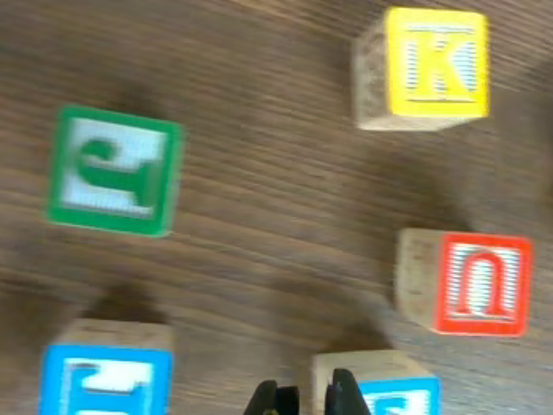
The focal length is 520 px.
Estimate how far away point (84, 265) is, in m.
0.159
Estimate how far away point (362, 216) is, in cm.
17.7
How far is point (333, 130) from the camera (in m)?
0.174
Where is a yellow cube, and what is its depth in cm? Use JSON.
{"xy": [420, 53], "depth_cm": 14.4}
